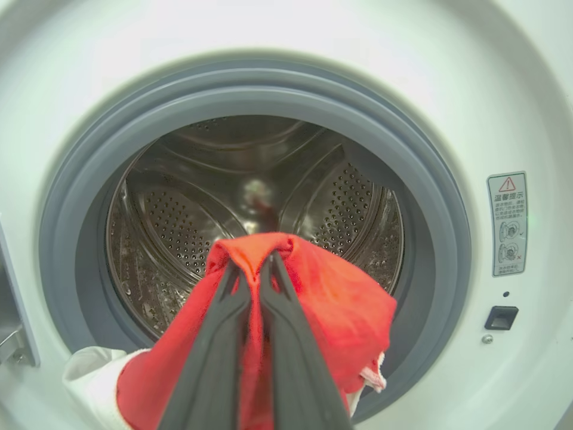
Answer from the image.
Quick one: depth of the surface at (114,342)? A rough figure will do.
approximately 10 inches
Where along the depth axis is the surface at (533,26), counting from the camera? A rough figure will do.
approximately 7 inches
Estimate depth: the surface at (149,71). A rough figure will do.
approximately 7 inches
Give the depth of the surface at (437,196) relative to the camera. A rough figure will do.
approximately 8 inches
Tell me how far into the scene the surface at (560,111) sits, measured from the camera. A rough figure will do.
approximately 7 inches
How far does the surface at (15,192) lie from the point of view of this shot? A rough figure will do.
approximately 7 inches
